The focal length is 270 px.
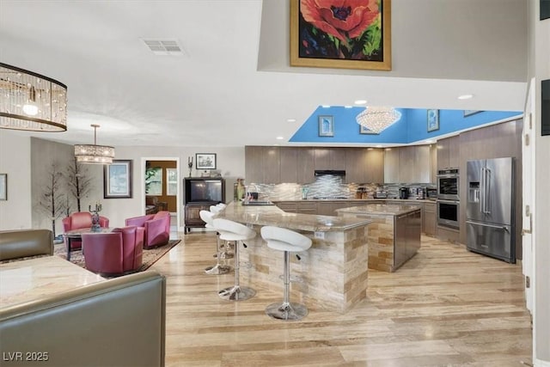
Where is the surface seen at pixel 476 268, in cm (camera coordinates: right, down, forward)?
(313, 132, 421)

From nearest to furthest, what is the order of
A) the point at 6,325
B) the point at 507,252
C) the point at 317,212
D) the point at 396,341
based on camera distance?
the point at 6,325 < the point at 396,341 < the point at 507,252 < the point at 317,212

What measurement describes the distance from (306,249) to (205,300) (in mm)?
1320

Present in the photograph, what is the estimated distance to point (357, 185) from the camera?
7.87 m

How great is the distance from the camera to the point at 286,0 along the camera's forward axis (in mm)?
2408

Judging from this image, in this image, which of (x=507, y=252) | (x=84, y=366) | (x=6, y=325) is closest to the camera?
(x=6, y=325)

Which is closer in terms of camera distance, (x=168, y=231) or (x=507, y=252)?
(x=507, y=252)

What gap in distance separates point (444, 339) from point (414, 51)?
262 centimetres

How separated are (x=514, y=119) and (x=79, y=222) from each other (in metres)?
8.14

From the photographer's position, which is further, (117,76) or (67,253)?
(67,253)

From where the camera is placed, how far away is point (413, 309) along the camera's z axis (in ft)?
9.41

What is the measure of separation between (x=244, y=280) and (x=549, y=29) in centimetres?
377

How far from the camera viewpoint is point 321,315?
8.99 ft

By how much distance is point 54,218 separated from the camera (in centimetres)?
652

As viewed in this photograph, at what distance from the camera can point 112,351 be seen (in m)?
1.02

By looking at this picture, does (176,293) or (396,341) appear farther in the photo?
(176,293)

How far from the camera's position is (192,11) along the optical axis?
1.63m

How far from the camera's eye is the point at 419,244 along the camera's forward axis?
16.6 feet

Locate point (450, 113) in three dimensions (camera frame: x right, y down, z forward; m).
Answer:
(3.67, -1.47, 5.65)

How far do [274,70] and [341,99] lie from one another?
3.44 feet

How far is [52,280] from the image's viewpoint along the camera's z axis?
1504mm

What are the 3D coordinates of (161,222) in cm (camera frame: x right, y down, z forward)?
(-231, 79, 551)

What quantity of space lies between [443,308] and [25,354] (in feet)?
11.2
